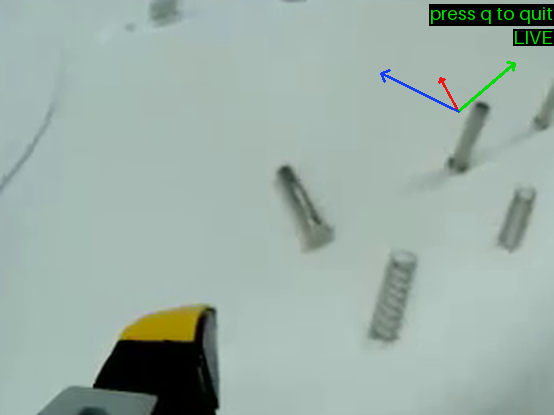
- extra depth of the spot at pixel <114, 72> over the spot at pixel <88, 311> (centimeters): 13.3
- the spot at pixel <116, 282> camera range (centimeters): 21.1
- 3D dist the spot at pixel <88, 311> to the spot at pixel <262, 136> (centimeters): 17.2
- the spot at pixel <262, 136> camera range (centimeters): 28.3
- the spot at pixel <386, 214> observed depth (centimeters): 23.9
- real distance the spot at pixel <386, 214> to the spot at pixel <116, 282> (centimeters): 17.1
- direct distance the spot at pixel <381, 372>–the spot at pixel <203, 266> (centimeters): 11.0
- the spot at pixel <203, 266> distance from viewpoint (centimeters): 22.0
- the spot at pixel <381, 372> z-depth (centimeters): 17.9
